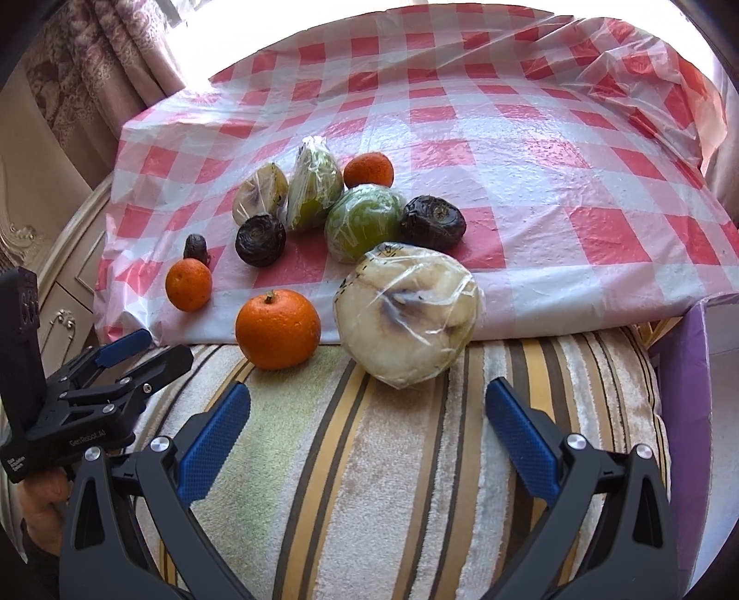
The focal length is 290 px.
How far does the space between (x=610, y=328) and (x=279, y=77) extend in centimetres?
66.8

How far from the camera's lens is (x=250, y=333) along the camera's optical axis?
0.130m

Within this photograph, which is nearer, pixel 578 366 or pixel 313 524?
pixel 313 524

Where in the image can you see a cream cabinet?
(60, 296)

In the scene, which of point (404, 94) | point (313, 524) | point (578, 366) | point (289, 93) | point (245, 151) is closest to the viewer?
point (313, 524)

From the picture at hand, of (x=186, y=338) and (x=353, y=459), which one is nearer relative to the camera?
(x=353, y=459)

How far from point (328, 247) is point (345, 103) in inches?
14.58

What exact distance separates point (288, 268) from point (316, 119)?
1.048ft

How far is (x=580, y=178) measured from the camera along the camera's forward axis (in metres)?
0.169

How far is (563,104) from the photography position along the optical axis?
0.255 m

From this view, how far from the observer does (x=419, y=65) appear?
1.283 ft

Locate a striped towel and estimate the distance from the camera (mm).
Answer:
[370,462], 101 mm

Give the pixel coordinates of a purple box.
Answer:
(688, 416)

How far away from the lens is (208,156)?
37.8 centimetres

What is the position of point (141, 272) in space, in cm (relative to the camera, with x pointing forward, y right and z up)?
(26.2, -27.4, 3.8)

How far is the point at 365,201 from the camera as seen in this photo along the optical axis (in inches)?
6.27

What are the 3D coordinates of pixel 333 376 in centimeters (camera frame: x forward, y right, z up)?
(13.4, -1.7, -3.5)

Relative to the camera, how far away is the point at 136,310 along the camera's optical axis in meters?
0.216

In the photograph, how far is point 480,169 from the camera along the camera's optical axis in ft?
0.657

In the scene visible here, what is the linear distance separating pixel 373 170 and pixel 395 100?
262mm
